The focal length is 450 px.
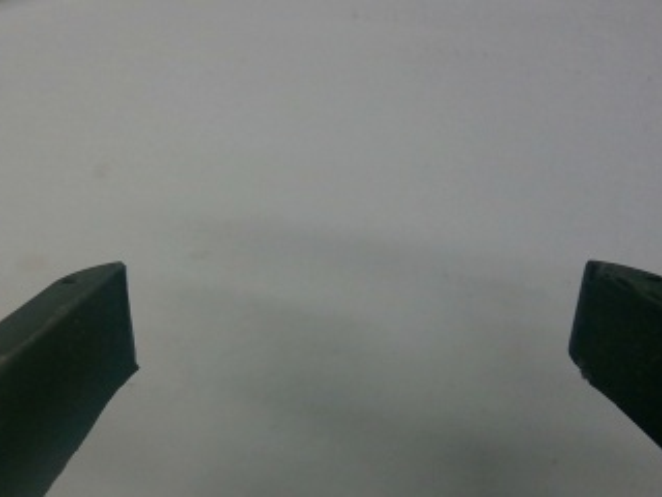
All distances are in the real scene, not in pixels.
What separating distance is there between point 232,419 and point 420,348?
0.195 ft

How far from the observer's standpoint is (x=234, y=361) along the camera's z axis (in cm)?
13.7

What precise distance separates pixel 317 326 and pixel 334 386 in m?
0.019

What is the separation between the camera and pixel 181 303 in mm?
147

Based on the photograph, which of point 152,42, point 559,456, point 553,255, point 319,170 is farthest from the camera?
point 152,42

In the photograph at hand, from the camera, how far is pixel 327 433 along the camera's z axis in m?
0.126

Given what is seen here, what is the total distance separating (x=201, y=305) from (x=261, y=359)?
0.028m

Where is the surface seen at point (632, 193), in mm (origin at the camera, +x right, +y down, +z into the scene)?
(108, -20, 167)

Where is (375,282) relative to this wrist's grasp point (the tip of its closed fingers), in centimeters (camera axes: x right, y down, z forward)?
(1.2, 0.5, 3.7)

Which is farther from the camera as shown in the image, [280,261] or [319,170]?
[319,170]

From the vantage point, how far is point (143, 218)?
166 millimetres

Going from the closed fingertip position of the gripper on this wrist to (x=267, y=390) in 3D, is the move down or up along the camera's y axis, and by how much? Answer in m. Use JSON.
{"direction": "down", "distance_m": 0.035}

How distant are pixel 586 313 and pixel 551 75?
15.2 centimetres

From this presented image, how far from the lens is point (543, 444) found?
4.86 inches

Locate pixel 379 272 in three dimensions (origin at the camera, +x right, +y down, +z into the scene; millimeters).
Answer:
(16, 8, 152)

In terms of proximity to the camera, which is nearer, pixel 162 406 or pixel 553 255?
pixel 162 406

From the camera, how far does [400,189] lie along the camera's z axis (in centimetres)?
17.0

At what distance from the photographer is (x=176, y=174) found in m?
0.177

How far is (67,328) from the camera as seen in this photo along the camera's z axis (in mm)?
67

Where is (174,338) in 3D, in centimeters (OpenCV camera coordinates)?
(-5.0, 2.9, 14.1)

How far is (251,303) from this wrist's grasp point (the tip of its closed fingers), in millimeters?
46

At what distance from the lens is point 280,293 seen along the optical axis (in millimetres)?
149

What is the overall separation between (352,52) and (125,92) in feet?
0.356

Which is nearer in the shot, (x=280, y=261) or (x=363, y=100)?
(x=280, y=261)

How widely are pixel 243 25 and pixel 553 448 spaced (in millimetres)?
224

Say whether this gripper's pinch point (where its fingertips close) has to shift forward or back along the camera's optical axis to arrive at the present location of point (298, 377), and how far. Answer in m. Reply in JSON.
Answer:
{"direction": "forward", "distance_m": 0.021}

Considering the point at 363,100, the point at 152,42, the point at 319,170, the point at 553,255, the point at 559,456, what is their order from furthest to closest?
the point at 152,42
the point at 363,100
the point at 319,170
the point at 553,255
the point at 559,456
